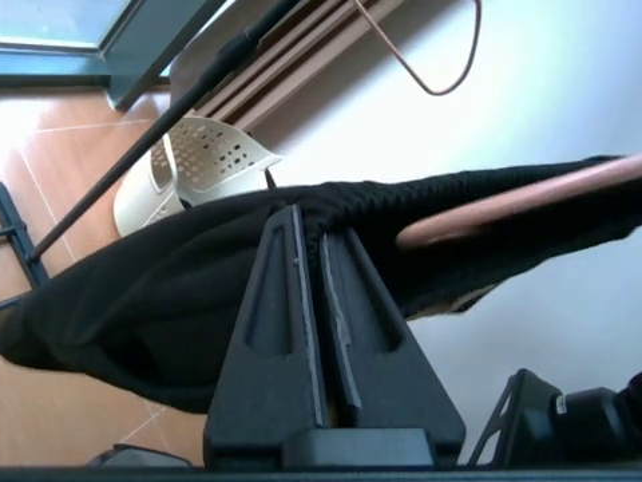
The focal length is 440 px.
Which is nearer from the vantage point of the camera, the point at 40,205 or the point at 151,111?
the point at 40,205

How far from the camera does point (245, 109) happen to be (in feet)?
4.664

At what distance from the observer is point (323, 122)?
5.191ft

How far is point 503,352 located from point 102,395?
1.193 meters

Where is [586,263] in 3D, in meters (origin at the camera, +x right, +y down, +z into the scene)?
(0.716, 0.060, 1.253)

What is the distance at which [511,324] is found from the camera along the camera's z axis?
1.393 m

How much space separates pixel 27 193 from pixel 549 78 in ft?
4.613

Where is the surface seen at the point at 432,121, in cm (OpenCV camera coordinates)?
(34.9, -38.1, 142.0)

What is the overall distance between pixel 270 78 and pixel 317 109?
0.289 m

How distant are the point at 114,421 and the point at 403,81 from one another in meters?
1.300

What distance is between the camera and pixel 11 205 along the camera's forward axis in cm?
95.6

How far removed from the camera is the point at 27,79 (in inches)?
41.93

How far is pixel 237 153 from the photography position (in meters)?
1.337

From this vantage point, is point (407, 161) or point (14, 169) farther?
point (407, 161)

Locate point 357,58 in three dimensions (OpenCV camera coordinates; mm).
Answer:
(117, -602, 1446)

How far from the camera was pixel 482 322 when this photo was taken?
1.440 m

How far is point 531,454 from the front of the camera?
0.515 metres

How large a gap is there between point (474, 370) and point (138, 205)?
1179 millimetres

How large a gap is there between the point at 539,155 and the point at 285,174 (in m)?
0.872

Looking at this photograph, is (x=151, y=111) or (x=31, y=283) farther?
(x=151, y=111)

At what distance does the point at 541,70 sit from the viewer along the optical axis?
1.237m
